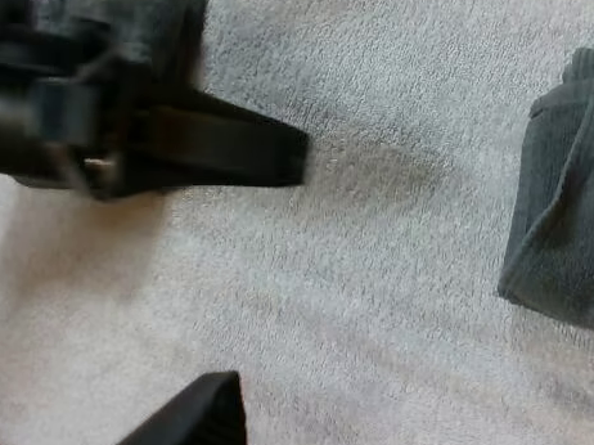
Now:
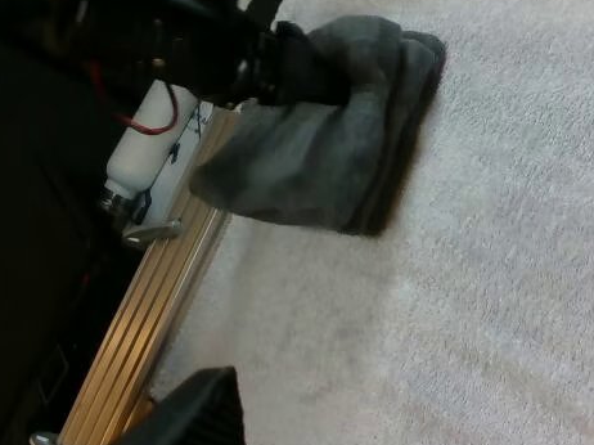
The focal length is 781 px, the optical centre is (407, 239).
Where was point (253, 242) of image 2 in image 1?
[18, 211]
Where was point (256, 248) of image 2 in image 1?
[22, 219]
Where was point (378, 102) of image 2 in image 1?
[135, 46]
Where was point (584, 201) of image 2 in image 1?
[361, 135]
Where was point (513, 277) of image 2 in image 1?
[299, 219]
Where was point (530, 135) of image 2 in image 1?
[303, 73]
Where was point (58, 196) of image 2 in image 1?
out of view
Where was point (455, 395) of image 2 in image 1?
[251, 346]
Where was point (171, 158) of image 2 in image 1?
out of view
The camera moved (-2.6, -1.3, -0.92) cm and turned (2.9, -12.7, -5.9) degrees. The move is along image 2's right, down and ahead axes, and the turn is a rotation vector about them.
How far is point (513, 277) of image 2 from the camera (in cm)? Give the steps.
Match in image 1: (299, 219)
Lens distortion: small
Corrected for the turn = (299, 219) rotated by (-2.9, 12.7, 5.9) degrees = (473, 257)
Disparity in x = 473 - 513 = -40 px
Pixels from centre = 473 - 407 = 66 px
Depth = (focal length * move right - pixels from centre * move ahead) / disparity = (781 * (-2.6) - 66 * (-0.92)) / (-40) = (-2030.6 - (-60.72)) / (-40) = -1969.88 / (-40) = 49.2 cm
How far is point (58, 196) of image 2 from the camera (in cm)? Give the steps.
Match in image 1: out of view, so can't triangulate
Depth: about 81.9 cm
